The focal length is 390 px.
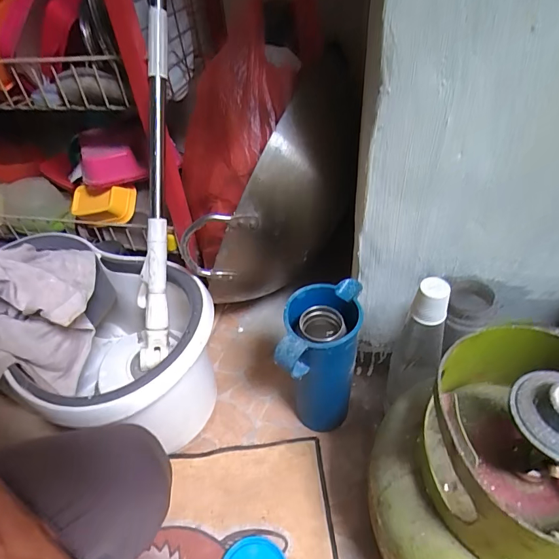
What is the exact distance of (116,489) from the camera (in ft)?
1.037

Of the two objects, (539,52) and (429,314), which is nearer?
(539,52)

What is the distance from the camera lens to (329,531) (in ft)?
1.628

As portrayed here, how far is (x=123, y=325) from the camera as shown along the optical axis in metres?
0.751

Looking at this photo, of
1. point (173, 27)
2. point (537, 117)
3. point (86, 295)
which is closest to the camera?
point (537, 117)

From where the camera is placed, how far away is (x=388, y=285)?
0.524 meters

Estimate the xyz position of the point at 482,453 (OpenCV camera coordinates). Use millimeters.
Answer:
(189, 163, 366)

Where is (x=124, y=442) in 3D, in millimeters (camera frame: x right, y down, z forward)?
(-136, 143, 344)

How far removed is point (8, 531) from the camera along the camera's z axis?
0.262 meters

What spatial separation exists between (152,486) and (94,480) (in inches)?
1.79

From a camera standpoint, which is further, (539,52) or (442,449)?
(442,449)

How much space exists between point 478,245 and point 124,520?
0.445m

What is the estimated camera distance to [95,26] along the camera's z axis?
1.854 feet

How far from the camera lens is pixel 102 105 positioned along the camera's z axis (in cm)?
60.7

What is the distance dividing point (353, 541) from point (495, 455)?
0.771ft

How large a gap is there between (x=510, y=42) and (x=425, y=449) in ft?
1.190

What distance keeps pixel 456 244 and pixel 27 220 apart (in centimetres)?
78.8

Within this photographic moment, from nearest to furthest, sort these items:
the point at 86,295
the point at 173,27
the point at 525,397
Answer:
the point at 525,397 → the point at 86,295 → the point at 173,27

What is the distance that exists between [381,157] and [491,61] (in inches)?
4.71

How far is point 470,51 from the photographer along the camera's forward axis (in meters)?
0.329

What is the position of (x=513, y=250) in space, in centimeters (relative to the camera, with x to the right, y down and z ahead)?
(26.8, -3.3, 44.8)

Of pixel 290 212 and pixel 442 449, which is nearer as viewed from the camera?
pixel 442 449

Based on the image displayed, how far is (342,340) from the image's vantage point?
1.395 feet
